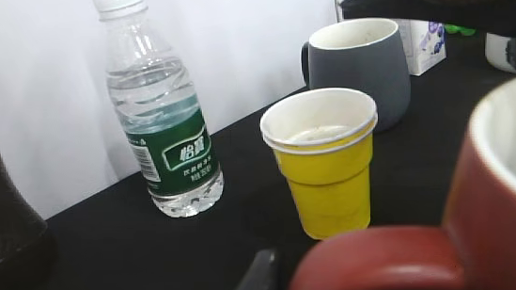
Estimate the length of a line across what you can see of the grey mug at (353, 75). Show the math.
Real size ≈ 8.9 cm
Opposite edges: (310, 79), (408, 72)
Size in pixels = √((408 − 310)² + (79 − 72)²) = 98 px
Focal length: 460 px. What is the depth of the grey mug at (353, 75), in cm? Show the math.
Distance = focal length × real size ÷ size in pixels = 460 × 8.9 ÷ 98 = 41.8 cm
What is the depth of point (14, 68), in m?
0.367
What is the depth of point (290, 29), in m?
0.528
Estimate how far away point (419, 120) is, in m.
0.429
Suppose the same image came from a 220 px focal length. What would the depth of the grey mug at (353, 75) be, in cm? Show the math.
Distance = focal length × real size ÷ size in pixels = 220 × 8.9 ÷ 98 = 20.0 cm
